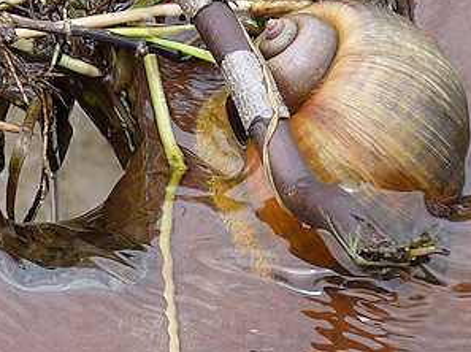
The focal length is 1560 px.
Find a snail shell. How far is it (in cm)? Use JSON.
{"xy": [370, 99], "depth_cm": 31.3}
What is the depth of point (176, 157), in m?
0.343
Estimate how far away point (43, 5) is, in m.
0.357
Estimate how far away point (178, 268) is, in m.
0.327
